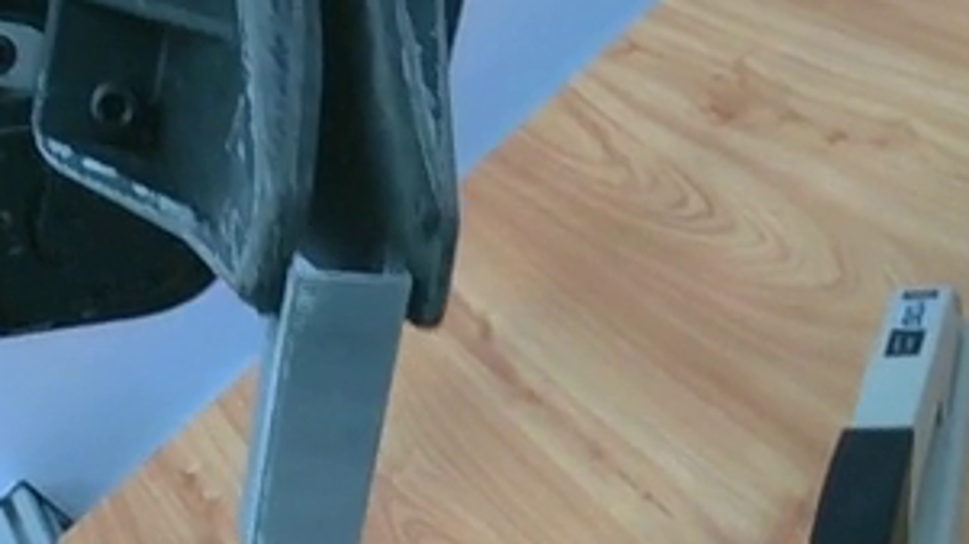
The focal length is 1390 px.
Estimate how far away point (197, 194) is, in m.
0.17
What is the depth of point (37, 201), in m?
0.30
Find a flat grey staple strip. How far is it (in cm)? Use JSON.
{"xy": [323, 416], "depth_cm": 14.3}
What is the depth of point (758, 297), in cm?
62.1
